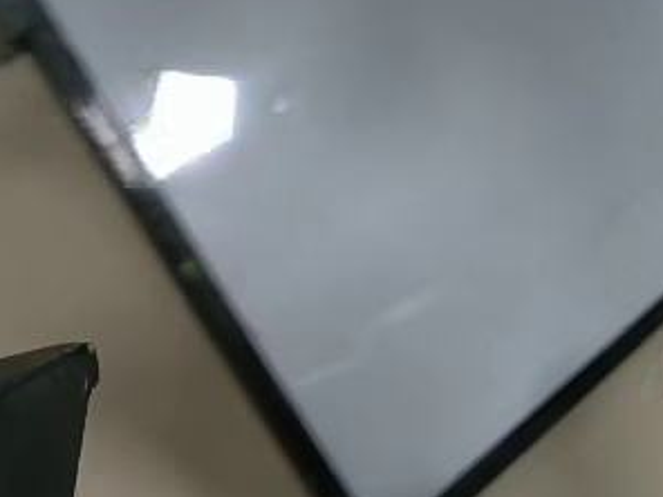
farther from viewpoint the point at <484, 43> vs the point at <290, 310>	the point at <484, 43>
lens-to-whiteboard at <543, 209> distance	145 mm
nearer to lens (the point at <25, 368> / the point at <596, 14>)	the point at <25, 368>
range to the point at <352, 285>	130 mm
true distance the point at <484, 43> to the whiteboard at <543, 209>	29 mm
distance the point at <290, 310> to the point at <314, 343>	6 mm
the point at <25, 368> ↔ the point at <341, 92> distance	67 mm
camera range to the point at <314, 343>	126 mm
